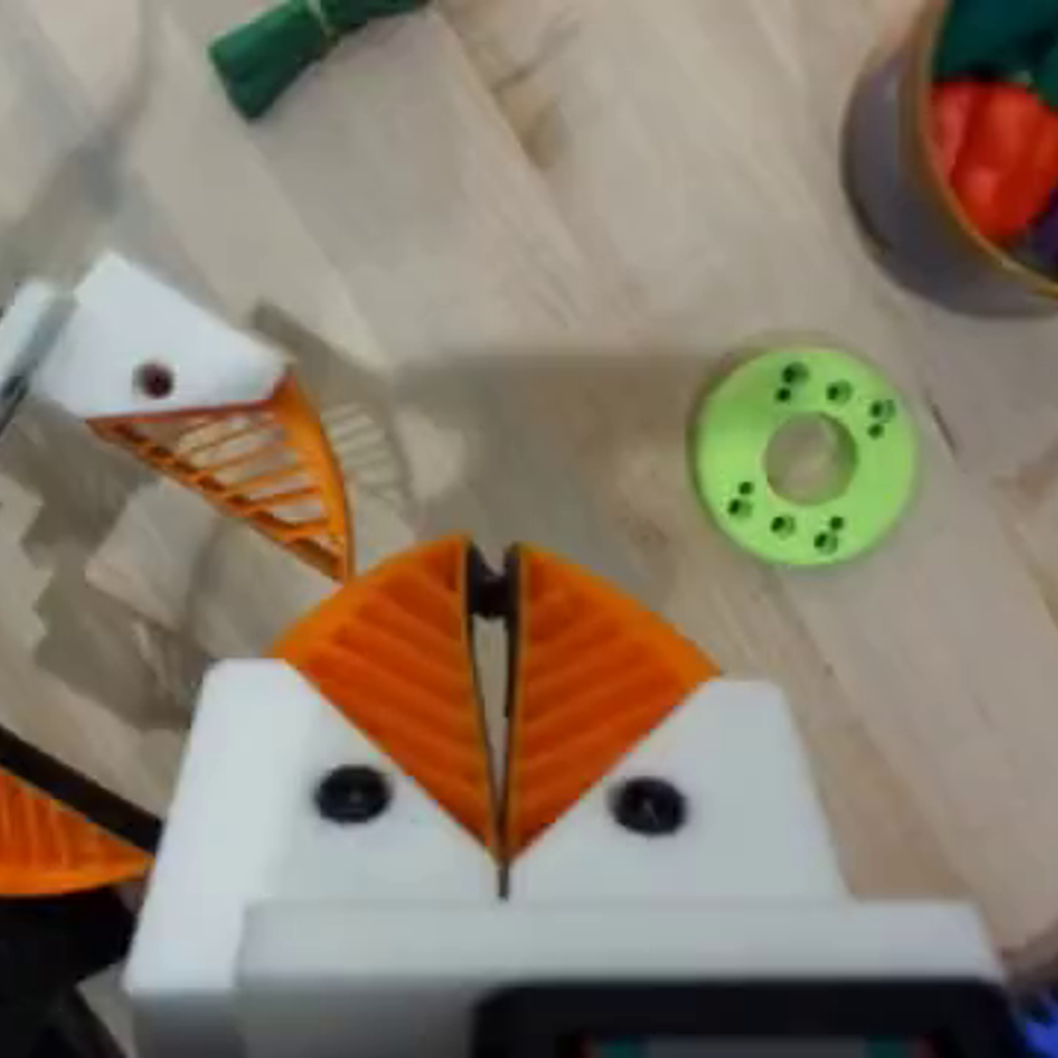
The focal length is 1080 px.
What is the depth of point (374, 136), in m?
0.429
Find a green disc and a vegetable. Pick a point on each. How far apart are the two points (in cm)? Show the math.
Green disc: pixel (803, 386), depth ≈ 42.5 cm
Vegetable: pixel (1006, 142), depth ≈ 37.2 cm
Gap across the image ≈ 9.5 cm
Depth gap = 42.5 - 37.2 = 5.3 cm
Straight-line distance = sqrt(gap across the image^2 + depth gap^2) = sqrt(9.5^2 + 5.3^2) = 10.9 cm
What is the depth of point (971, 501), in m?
0.452
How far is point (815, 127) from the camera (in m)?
0.432
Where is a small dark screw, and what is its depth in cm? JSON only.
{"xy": [354, 792], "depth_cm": 14.3}
